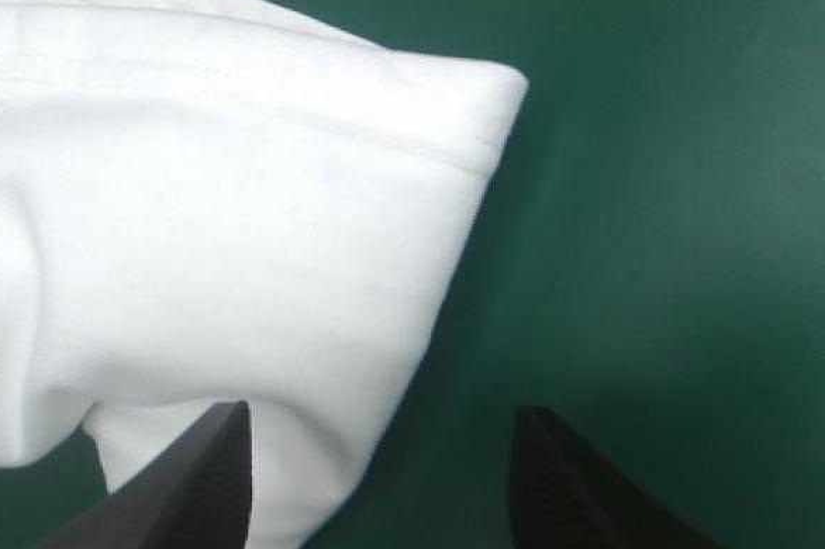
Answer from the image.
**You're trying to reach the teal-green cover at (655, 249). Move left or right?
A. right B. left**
A

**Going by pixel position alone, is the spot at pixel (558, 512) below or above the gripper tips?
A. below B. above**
A

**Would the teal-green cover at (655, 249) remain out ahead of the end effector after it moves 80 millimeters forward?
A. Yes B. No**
B

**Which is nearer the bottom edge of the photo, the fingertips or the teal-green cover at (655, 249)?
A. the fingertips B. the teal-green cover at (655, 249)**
A

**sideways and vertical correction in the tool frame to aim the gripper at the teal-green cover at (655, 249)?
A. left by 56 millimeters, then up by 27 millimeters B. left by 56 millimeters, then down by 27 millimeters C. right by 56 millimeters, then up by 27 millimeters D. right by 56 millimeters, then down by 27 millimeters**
C

